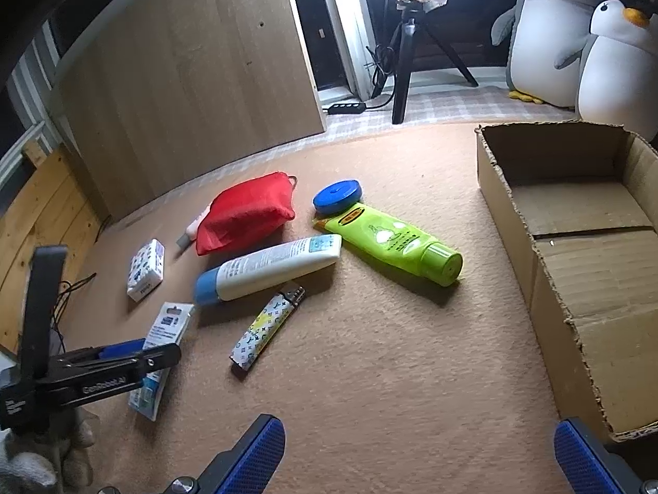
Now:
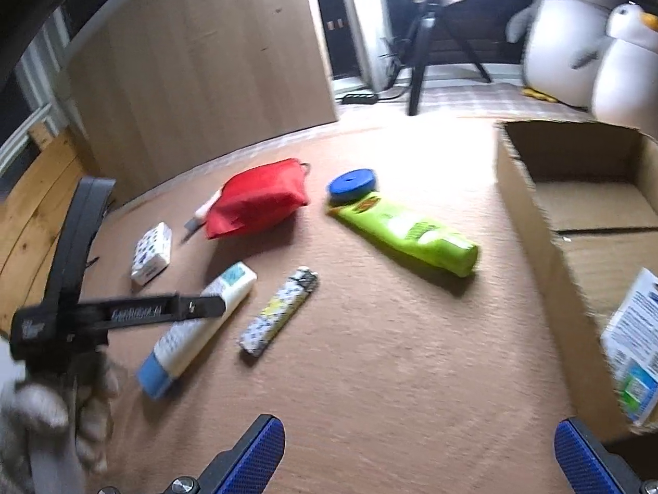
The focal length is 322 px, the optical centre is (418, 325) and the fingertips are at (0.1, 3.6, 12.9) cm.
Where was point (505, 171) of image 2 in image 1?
[487, 177]
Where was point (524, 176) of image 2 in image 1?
[503, 181]
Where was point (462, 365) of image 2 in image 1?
[446, 374]
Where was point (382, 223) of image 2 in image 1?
[367, 234]
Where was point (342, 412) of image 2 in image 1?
[330, 423]
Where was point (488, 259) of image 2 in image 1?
[472, 267]
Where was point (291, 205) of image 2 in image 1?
[277, 219]
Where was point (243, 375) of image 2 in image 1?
[235, 389]
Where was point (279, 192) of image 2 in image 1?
[265, 207]
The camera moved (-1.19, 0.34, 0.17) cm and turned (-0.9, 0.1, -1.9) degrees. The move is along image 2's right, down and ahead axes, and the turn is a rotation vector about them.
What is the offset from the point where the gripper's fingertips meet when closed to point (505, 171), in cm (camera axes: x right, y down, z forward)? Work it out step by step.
Same point in image 1: (487, 177)
Lens distortion: too large to triangulate
Depth ≈ 24.0 cm
Right of the camera ≈ 7.3 cm
Down from the camera ≈ -12.8 cm
From the fingertips = (right, down, depth) - fingertips = (7.3, -12.8, 24.0) - (0.1, 3.6, 12.9) = (7.2, -16.4, 11.1) cm
If I closed now, would that point be between the fingertips? no
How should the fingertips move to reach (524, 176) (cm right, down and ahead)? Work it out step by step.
Same point in image 1: (503, 181)
Lens distortion: too large to triangulate
Depth ≈ 19.4 cm
Right of the camera ≈ 7.3 cm
Down from the camera ≈ -10.1 cm
From the fingertips = (right, down, depth) - fingertips = (7.3, -10.1, 19.4) - (0.1, 3.6, 12.9) = (7.2, -13.7, 6.5) cm
If I closed now, would that point be between the fingertips? no
